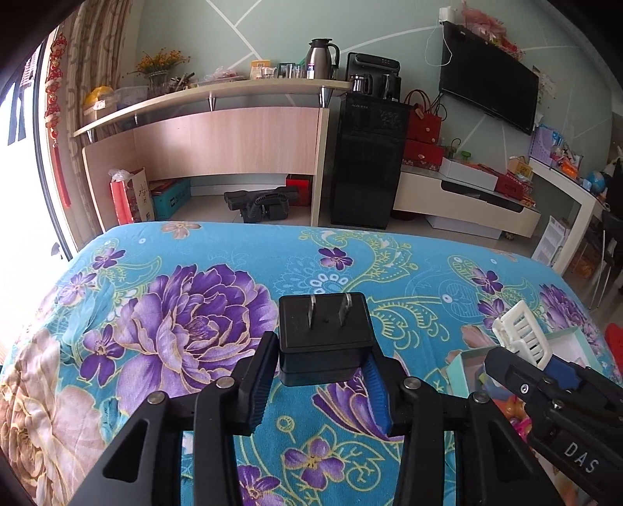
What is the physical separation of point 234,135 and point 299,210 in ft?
1.921

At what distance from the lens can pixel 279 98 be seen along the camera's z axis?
3.809 ft

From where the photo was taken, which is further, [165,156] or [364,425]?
[165,156]

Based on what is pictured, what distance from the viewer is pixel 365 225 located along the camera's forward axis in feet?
4.266

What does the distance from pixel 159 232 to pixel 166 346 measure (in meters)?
0.239

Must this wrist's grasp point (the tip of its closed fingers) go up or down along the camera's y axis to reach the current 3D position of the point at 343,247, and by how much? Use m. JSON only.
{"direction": "up", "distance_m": 0.073}

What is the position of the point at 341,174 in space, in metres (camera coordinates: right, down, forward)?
(0.130, -0.506, 1.131)

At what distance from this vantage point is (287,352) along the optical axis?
8.6 cm

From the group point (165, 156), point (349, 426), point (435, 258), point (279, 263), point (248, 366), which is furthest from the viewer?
point (165, 156)

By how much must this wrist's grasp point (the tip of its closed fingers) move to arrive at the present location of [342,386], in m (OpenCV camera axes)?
(0.023, 0.061, 0.059)

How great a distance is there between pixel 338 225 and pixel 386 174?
15.16 inches

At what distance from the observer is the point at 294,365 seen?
0.094m

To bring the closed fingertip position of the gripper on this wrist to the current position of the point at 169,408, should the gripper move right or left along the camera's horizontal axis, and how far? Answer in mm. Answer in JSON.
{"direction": "left", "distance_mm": 48}

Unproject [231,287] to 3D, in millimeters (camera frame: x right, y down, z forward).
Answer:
(-98, 15, 267)

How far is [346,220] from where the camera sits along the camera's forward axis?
1282 mm

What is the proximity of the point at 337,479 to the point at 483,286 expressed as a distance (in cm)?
32.2

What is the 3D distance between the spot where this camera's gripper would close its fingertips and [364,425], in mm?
100

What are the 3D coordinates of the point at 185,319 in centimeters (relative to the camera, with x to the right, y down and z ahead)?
(-13.9, 4.8, 22.5)

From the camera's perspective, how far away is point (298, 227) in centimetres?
37.4

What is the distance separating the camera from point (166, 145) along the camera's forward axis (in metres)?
1.099

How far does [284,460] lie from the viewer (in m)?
0.135

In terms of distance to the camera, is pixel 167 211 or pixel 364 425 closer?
pixel 364 425

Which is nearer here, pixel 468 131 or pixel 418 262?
pixel 418 262

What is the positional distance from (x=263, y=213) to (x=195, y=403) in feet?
3.800

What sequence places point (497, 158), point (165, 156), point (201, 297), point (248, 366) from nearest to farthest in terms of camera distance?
point (248, 366) → point (201, 297) → point (165, 156) → point (497, 158)

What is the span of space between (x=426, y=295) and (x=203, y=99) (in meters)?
1.531

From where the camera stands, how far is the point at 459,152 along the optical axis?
4.310ft
